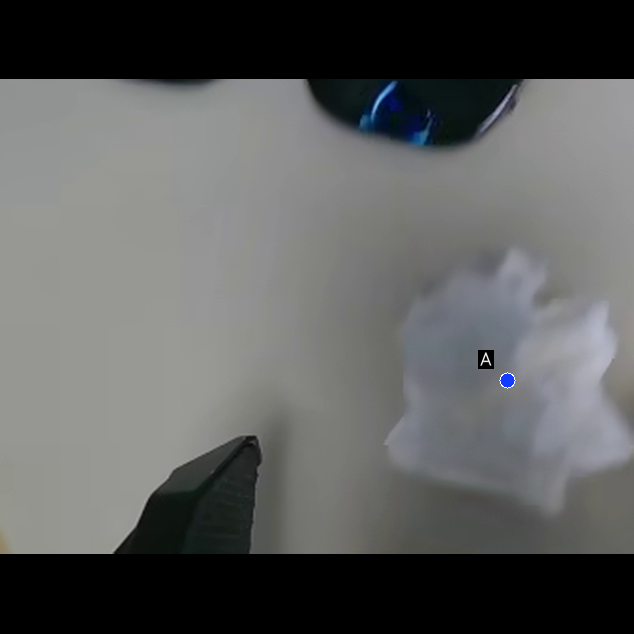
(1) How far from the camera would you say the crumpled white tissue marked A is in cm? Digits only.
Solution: 16
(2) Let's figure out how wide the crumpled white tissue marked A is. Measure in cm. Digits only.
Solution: 5
